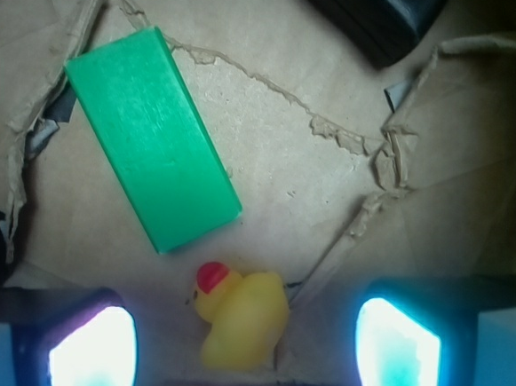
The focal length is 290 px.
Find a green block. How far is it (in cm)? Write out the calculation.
Pixel: (153, 137)
Opposite edges: (109, 44), (199, 237)
Size in the image = √((199 - 109)² + (237 - 44)²) = 213 px
True size ≈ 6.1 cm
Depth = focal length · true size / size in the image = 290 · 6.1 / 213 = 8.3 cm
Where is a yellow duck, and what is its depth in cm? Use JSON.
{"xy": [242, 319], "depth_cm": 8.2}
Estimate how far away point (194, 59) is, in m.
0.10
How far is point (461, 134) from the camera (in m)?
0.10
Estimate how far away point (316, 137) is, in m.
0.10
